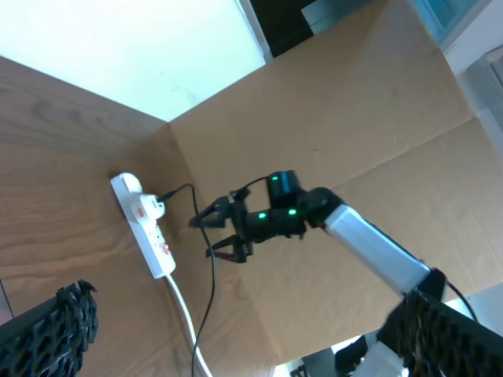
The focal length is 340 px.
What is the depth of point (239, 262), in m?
0.688
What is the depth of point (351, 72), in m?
0.928
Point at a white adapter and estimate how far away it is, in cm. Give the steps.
Location: (143, 208)
Edge pixels: (127, 173), (172, 271)
Span in the image = sqrt((172 - 127)^2 + (271 - 173)^2) = 108 px
Physical span: about 20.5 cm
Depth = focal length * physical span / span in the image = 340 * 20.5 / 108 = 64.5 cm
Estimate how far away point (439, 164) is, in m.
0.886
